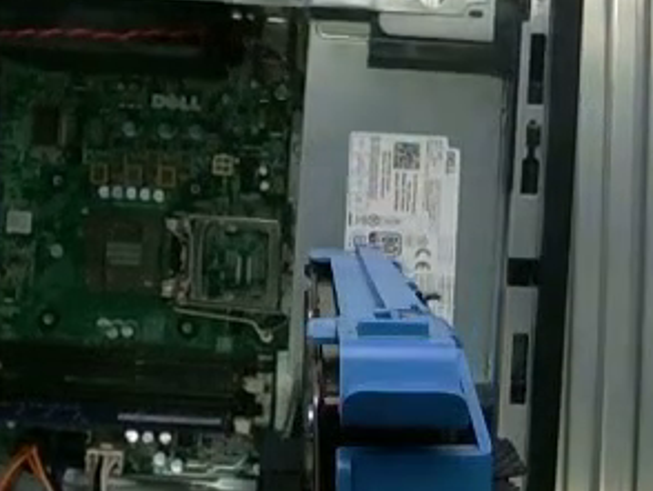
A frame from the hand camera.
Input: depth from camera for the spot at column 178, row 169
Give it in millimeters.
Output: Around 475 mm
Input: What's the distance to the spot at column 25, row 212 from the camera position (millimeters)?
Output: Around 477 mm
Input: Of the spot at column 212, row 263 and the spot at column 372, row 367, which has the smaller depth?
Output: The spot at column 372, row 367
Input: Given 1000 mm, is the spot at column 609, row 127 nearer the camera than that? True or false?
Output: True
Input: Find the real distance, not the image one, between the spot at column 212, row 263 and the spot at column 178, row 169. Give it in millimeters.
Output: Around 53 mm
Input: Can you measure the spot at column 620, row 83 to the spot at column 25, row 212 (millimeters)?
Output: Around 339 mm
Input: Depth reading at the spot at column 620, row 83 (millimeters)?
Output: Around 496 mm
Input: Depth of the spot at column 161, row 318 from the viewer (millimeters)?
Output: Around 482 mm
